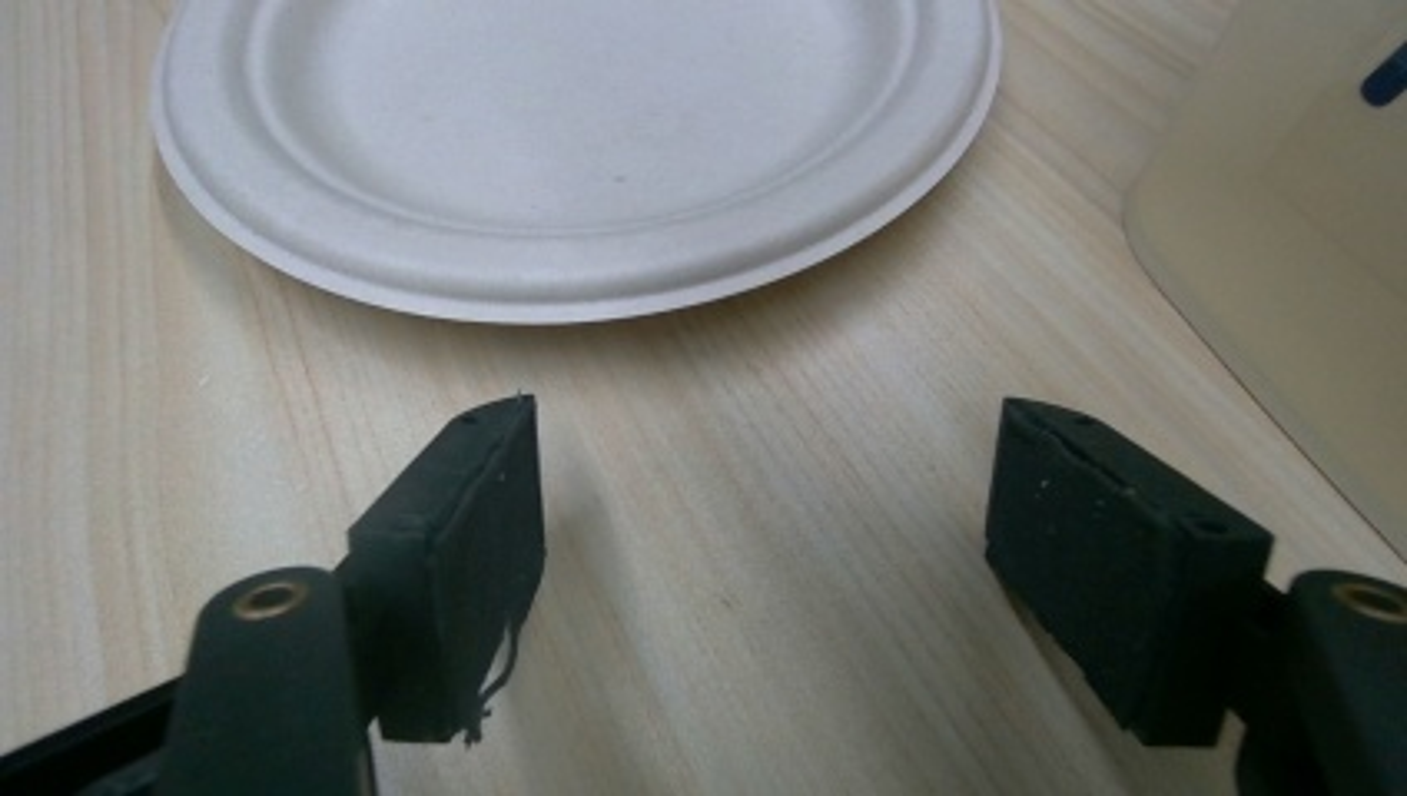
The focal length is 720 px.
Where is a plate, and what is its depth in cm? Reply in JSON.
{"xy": [525, 160], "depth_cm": 14.9}
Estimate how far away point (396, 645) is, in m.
0.065
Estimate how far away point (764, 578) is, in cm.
10.5
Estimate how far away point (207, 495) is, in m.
0.112
